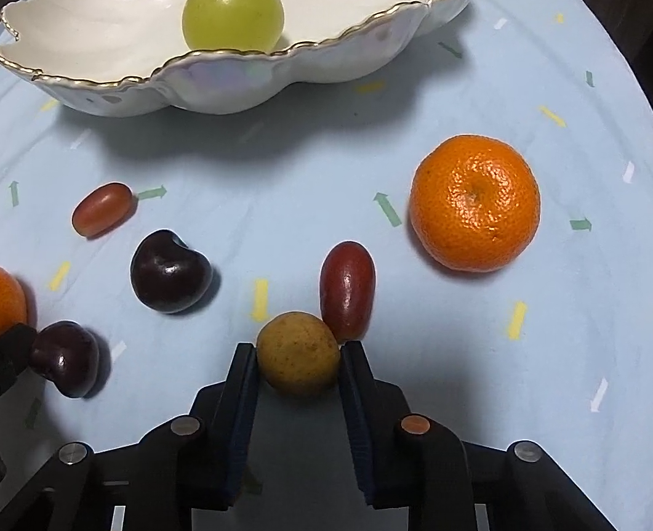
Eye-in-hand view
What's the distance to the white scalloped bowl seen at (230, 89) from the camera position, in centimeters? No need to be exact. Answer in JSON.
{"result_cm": 11}

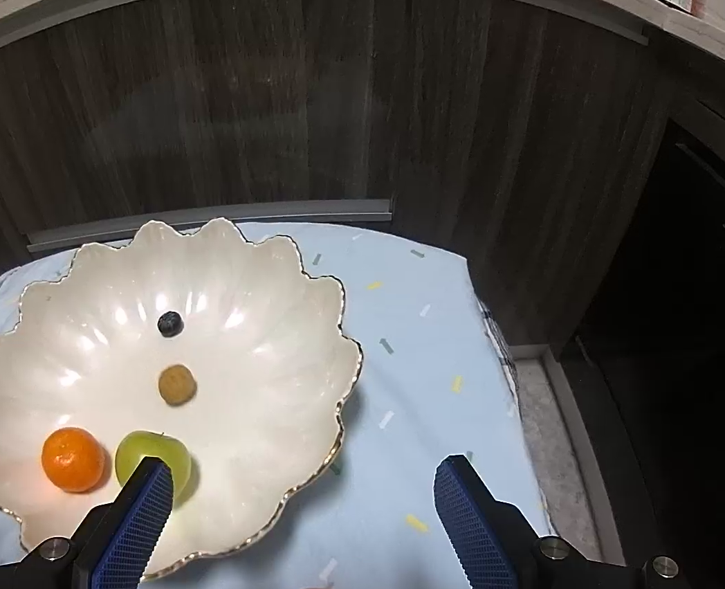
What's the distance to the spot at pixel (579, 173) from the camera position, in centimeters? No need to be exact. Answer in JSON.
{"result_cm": 59}

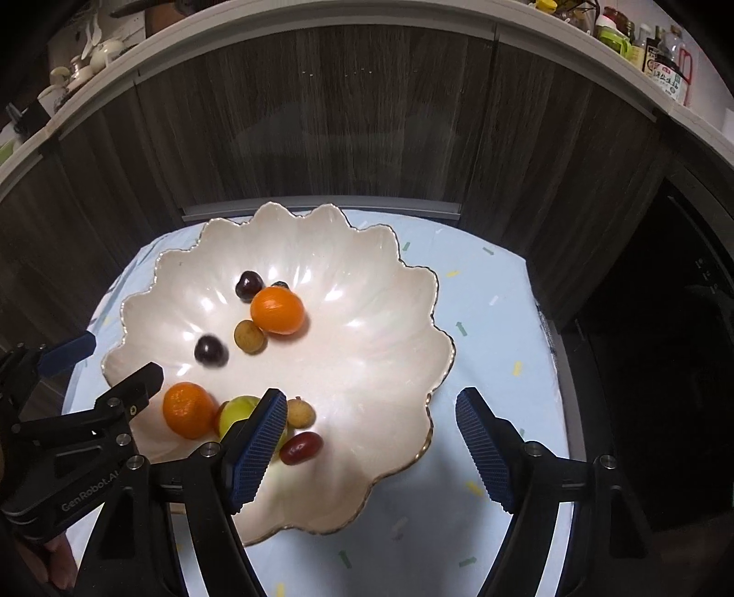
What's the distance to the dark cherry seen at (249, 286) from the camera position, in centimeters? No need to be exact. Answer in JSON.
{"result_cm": 26}

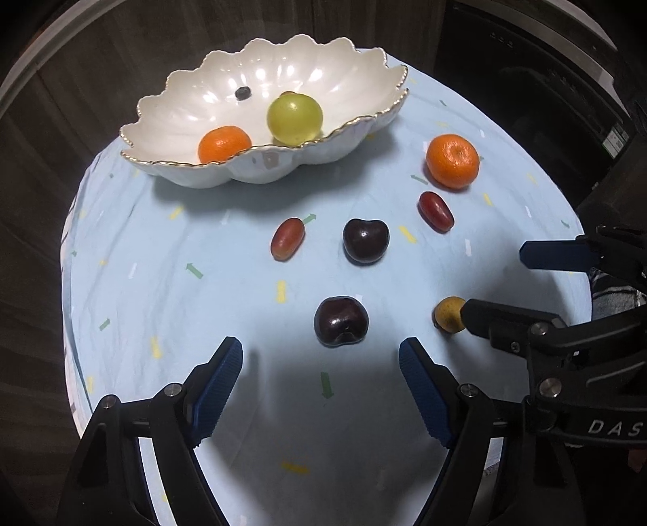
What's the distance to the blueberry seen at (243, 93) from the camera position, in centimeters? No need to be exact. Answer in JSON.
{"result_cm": 24}

